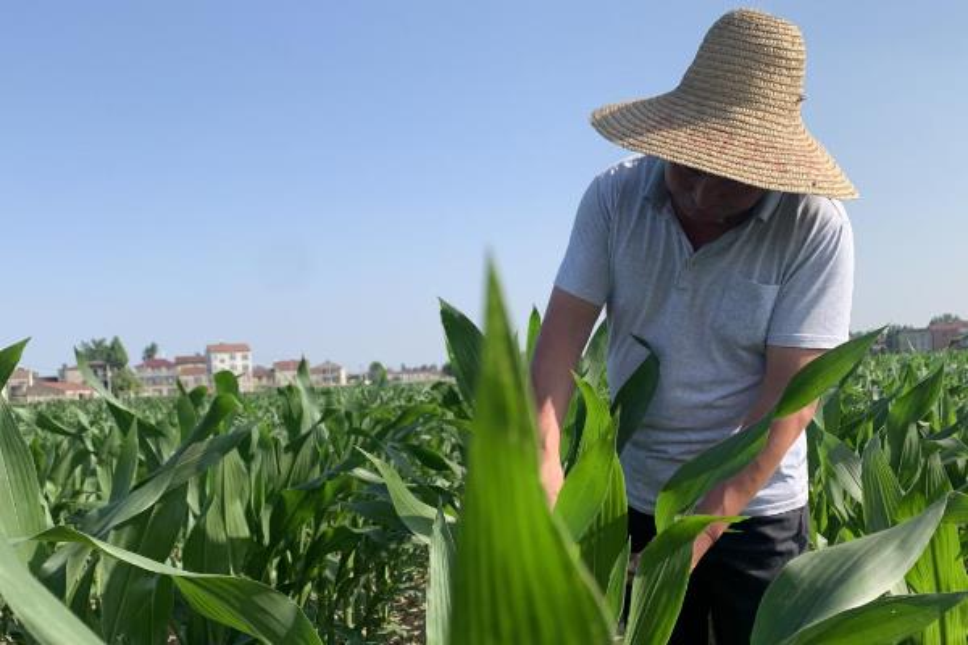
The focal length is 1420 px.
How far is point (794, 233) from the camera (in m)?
2.184
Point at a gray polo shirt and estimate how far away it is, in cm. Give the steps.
Pixel: (707, 312)
Endpoints: (659, 160), (746, 511)
Size in the image = √((746 - 659)² + (511 - 160)²) = 362 px
Actual size ≈ 58.2 cm
Depth = focal length × actual size / size in the image = 1420 × 58.2 / 362 = 228.3 cm
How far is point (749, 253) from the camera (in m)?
2.219
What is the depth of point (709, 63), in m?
2.157
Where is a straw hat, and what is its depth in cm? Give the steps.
Pixel: (734, 113)
Endpoints: (596, 110), (844, 174)
Size in the image = √((844 - 596)² + (174 - 110)²) = 256 px
Actual size ≈ 38.2 cm
Depth = focal length × actual size / size in the image = 1420 × 38.2 / 256 = 211.9 cm
